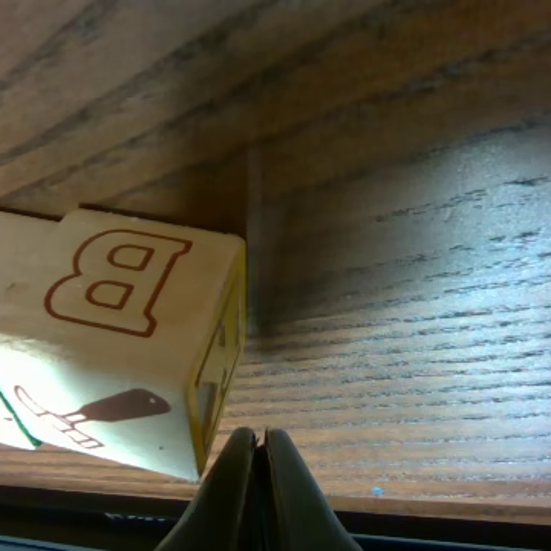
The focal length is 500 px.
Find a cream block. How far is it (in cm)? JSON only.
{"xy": [110, 339], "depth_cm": 6.6}
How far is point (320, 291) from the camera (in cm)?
8.5
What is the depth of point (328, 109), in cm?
6.2
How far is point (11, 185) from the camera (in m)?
0.085
